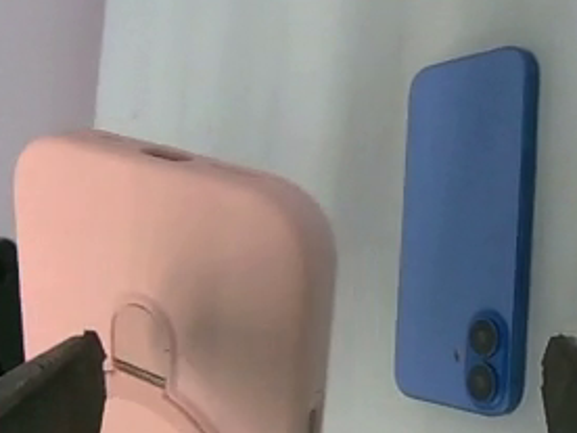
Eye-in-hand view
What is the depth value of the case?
about 16.6 cm
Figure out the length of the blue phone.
about 14.7 cm
